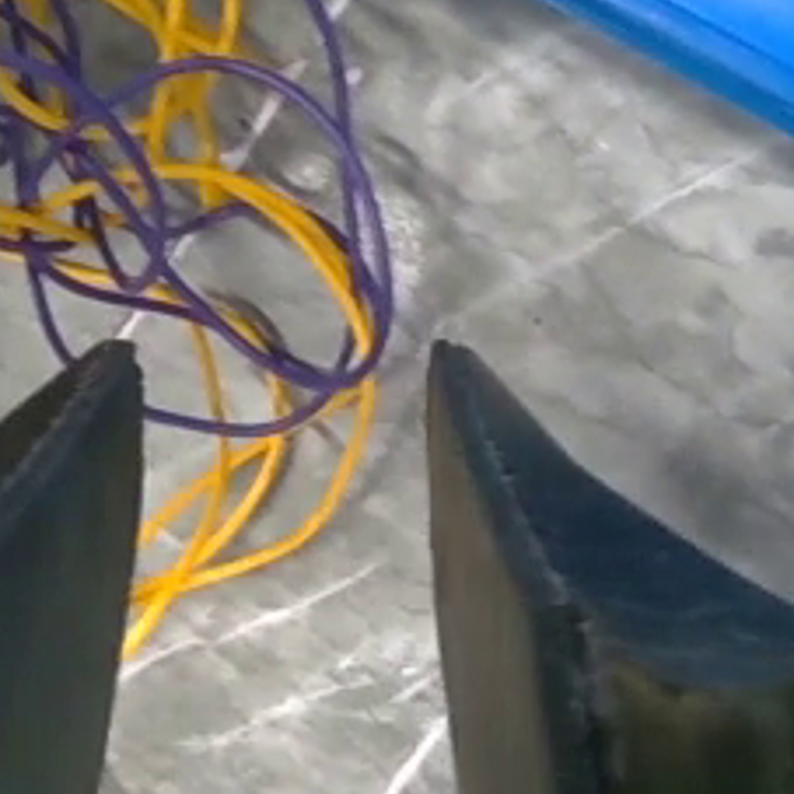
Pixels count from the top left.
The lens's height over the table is twenty centimetres.
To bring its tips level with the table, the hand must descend seven centimetres.
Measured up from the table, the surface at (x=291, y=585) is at zero centimetres.
